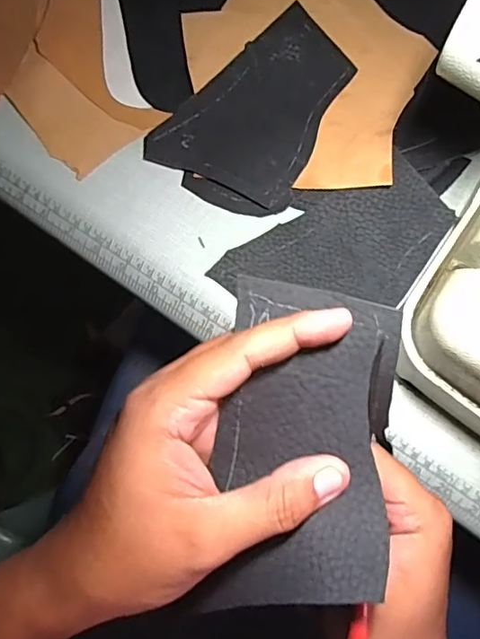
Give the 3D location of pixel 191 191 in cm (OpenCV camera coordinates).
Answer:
(-3.7, -9.9, 41.4)

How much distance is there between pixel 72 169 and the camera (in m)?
0.420

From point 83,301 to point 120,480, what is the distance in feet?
1.905

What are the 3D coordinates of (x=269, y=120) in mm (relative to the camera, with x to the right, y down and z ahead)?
(23, -153, 405)

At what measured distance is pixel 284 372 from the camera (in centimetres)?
25.1

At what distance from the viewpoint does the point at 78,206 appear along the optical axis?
418mm

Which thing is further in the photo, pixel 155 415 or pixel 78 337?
pixel 78 337

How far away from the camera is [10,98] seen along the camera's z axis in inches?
16.85

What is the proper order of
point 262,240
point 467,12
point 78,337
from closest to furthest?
point 467,12, point 262,240, point 78,337

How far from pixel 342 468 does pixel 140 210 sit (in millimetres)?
254

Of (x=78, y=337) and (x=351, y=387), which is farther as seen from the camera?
(x=78, y=337)

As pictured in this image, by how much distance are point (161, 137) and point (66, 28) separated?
0.397 feet

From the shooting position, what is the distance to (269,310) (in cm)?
24.9

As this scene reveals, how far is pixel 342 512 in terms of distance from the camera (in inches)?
9.90

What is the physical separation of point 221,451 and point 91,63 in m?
0.332

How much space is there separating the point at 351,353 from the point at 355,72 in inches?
10.67

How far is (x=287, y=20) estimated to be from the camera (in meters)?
0.413

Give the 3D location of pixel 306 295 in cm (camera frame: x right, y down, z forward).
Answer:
(3.2, -1.1, 24.9)

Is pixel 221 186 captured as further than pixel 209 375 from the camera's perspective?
Yes

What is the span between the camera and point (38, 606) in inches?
9.70

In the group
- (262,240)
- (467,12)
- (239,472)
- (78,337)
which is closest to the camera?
(467,12)

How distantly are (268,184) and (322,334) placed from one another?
0.199 m

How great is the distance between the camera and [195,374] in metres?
0.231
